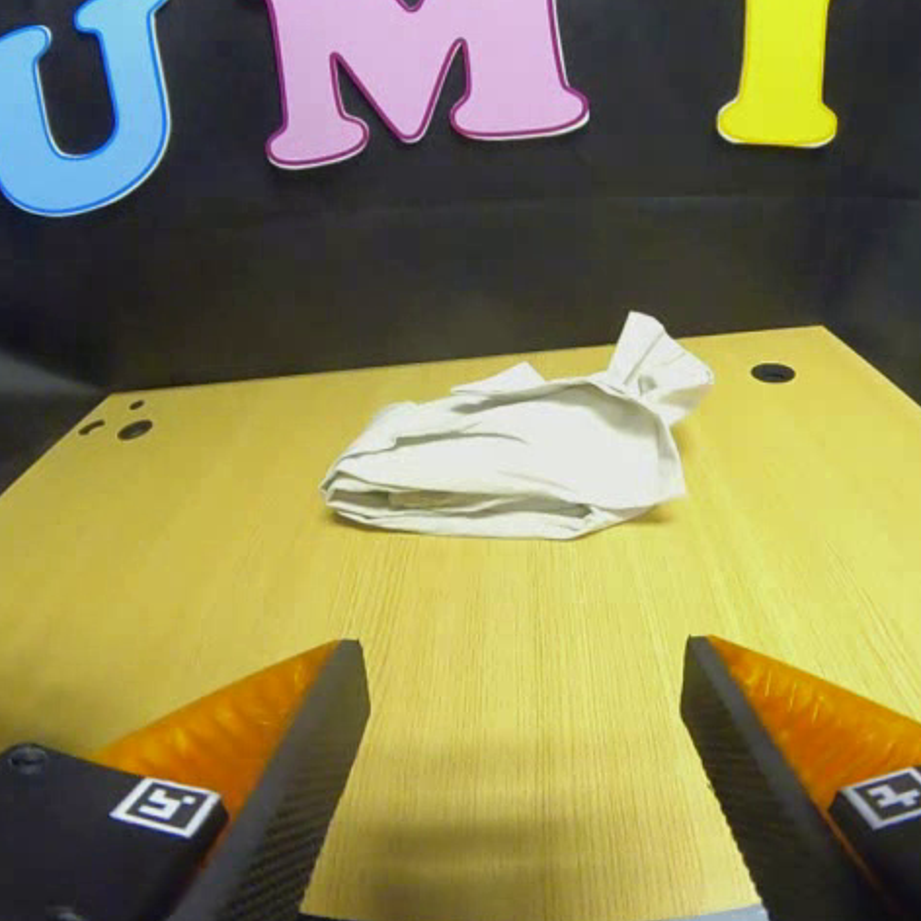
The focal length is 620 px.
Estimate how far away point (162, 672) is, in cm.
37.2
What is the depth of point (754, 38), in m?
0.588
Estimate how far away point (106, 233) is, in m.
0.664
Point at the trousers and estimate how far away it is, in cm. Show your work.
Position in the image: (514, 457)
Endpoints: (350, 522), (707, 389)
Apparent size = √((707 − 350)² + (522 − 389)²) = 381 px
Real size ≈ 35.6 cm
Depth = focal length × real size / apparent size = 620 × 35.6 / 381 = 57.9 cm
